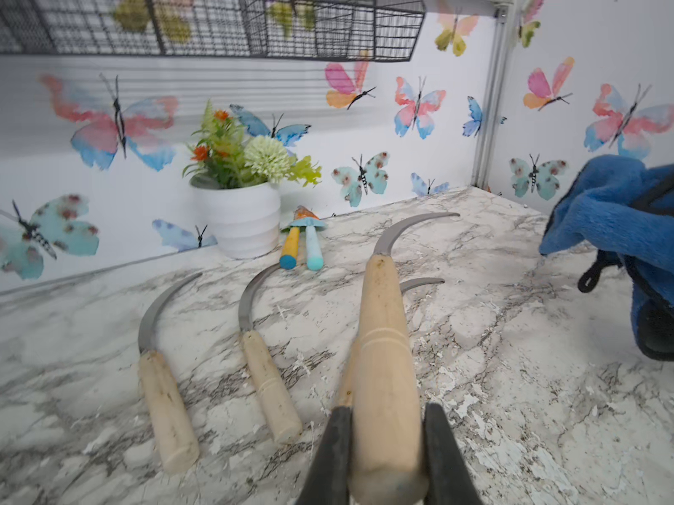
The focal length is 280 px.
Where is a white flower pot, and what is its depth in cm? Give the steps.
Pixel: (239, 213)
Opposite edges: (231, 257), (236, 188)
Span in the image = √((236 - 231)² + (257 - 188)²) = 69 px
Actual span ≈ 10.6 cm
Depth = focal length · actual span / span in the image = 280 · 10.6 / 69 = 43.0 cm
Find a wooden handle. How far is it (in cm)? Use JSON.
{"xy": [177, 442], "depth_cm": 21.0}
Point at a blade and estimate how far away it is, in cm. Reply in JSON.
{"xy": [146, 344], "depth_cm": 30.5}
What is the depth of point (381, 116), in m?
0.614
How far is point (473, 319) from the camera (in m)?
0.356
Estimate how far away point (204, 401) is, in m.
0.263
